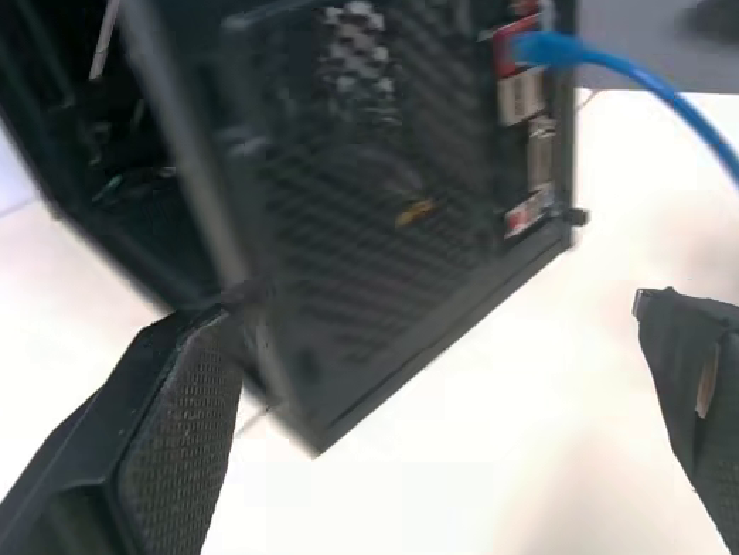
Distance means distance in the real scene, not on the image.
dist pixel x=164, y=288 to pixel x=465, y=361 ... 185 millimeters
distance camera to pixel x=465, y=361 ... 260 millimeters
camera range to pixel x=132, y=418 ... 63 millimeters
